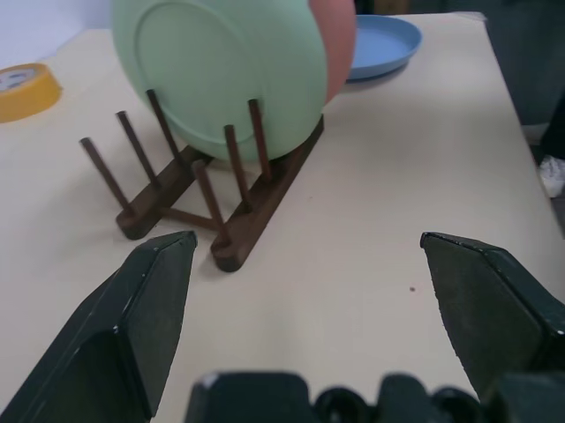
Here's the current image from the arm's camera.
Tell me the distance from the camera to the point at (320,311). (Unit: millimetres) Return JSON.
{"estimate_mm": 223}
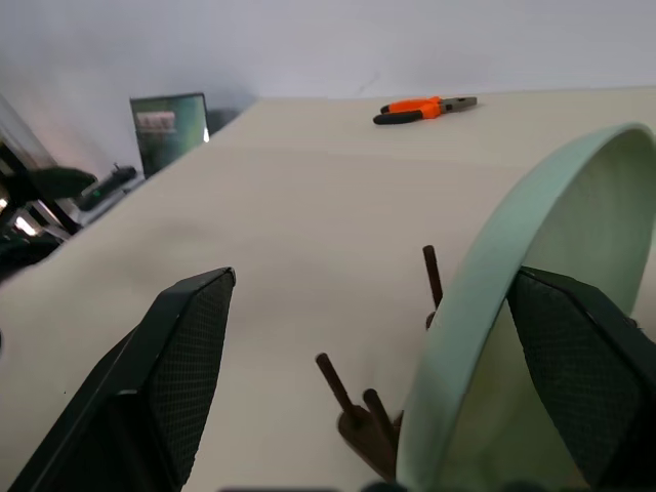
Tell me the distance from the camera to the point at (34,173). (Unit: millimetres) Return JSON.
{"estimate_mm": 329}
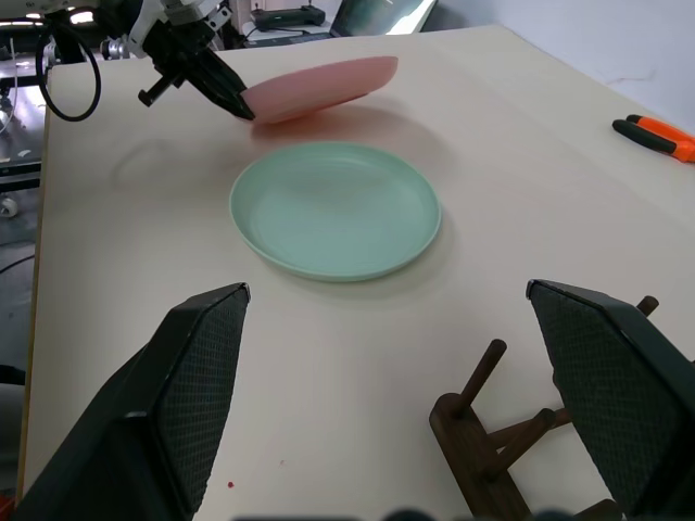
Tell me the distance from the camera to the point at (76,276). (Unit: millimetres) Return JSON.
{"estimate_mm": 330}
